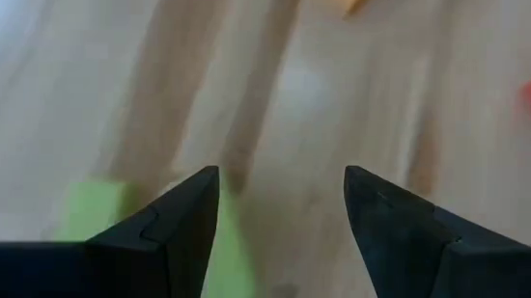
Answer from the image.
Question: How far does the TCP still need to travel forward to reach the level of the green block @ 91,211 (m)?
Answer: 0.040 m

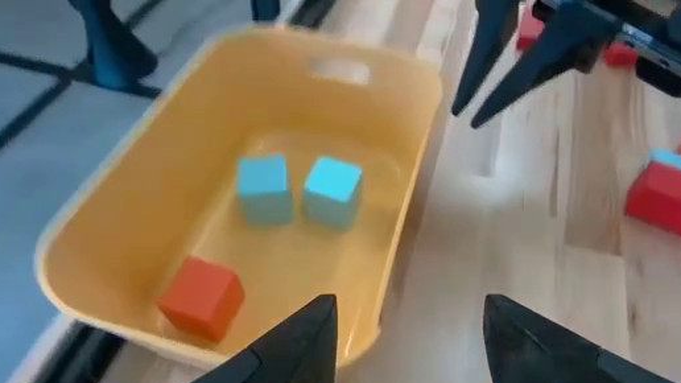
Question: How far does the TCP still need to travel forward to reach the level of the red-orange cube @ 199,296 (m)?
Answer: 0.100 m

